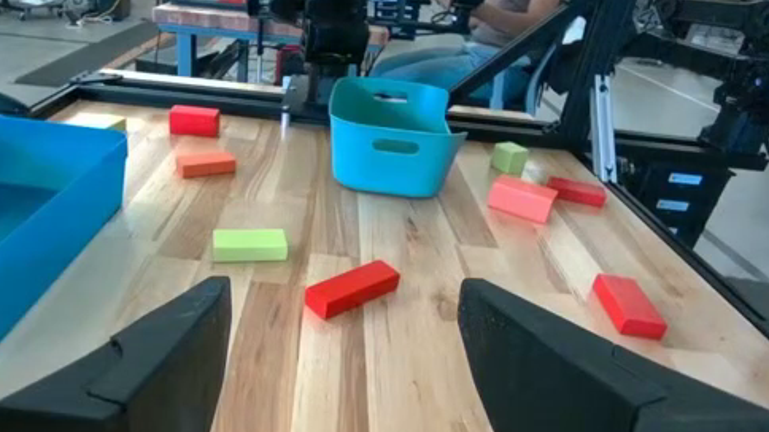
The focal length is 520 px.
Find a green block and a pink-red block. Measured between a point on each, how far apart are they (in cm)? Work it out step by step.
Green block: at (239, 243), depth ≈ 42.6 cm
Pink-red block: at (359, 286), depth ≈ 38.5 cm
Gap in the image plane ≈ 10.0 cm
Depth gap = 42.6 - 38.5 = 4.1 cm
Distance = √(gap in the image plane² + depth gap²) = √(10.0² + 4.1²) = 10.8 cm
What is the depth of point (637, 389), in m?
0.06
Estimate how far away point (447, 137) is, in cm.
51.7
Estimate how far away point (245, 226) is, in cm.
47.7
